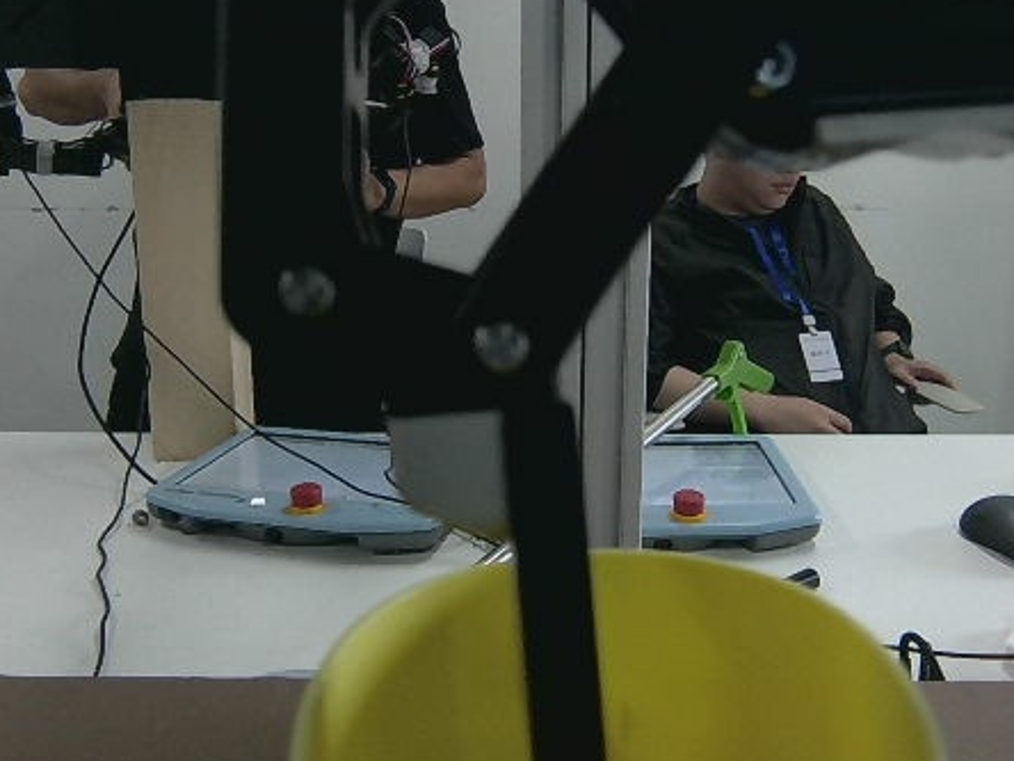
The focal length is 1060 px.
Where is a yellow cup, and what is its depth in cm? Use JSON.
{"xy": [763, 723], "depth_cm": 13.9}
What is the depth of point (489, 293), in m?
0.120
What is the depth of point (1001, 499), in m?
1.005
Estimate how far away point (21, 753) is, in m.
0.514
